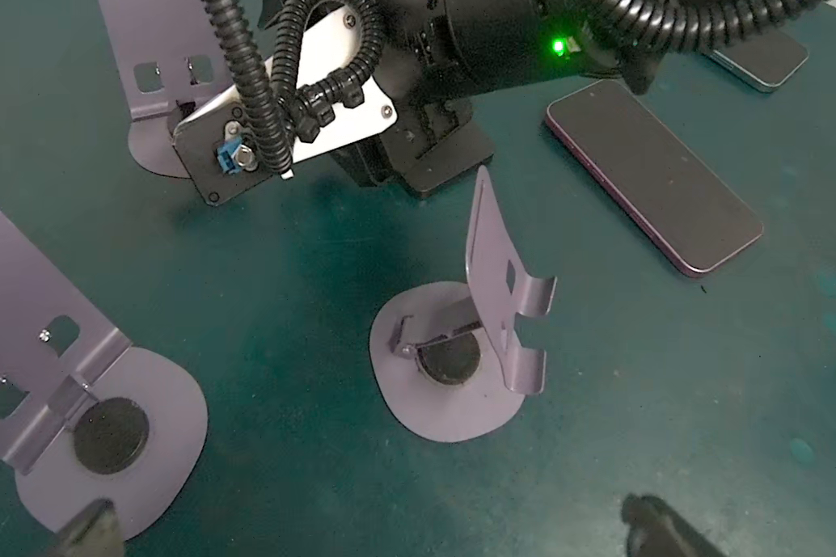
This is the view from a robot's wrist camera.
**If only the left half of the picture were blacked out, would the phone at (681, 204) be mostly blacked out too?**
No

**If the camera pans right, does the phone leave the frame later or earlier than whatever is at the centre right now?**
Later

